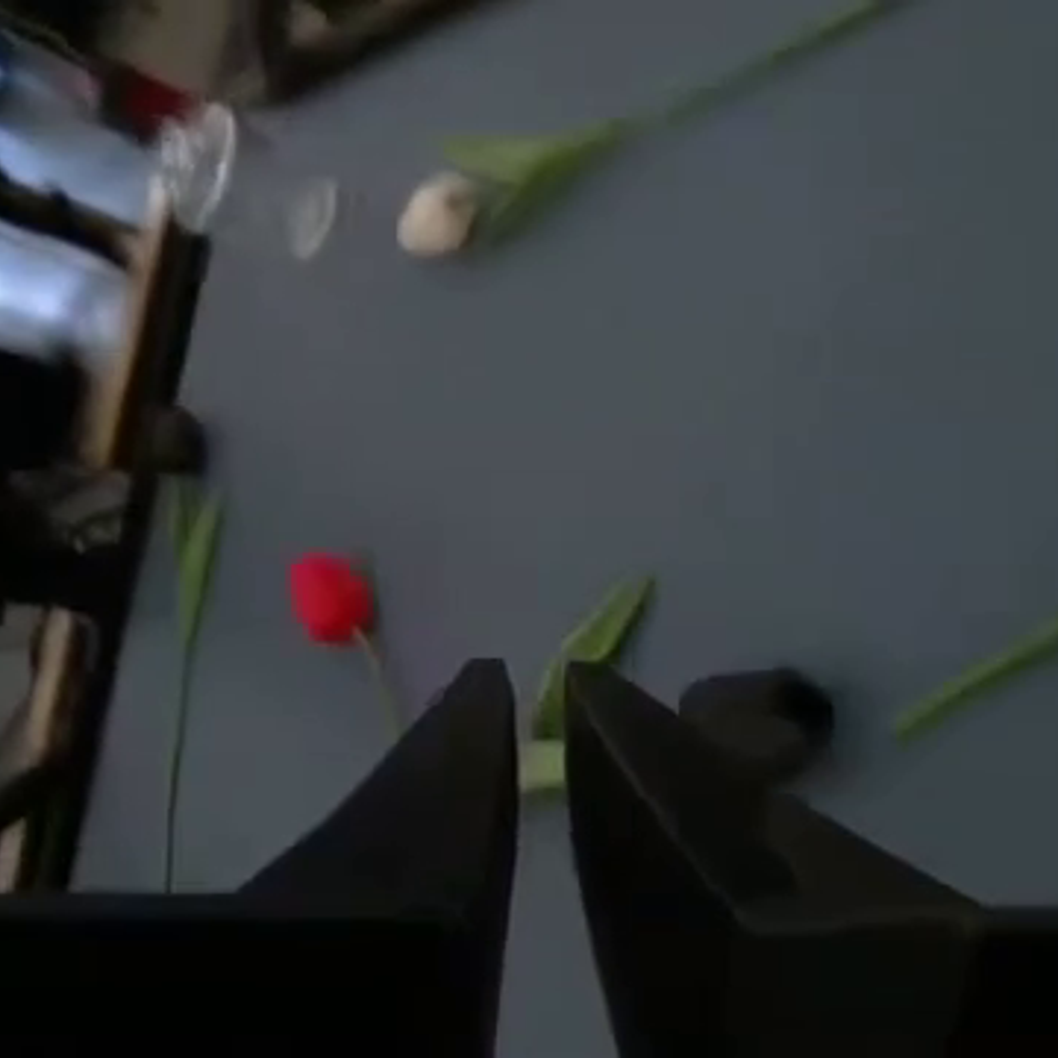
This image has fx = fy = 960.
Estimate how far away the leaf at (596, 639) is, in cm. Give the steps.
True span ≈ 6.9 cm
Edges: (533, 728), (641, 578)
Apparent span = √((641 − 533)² + (728 − 578)²) = 185 px
Distance = focal length × true span ÷ apparent span = 960 × 6.9 ÷ 185 = 35.8 cm
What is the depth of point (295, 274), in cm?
59.9
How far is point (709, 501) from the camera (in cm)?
31.8
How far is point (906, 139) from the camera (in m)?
0.287
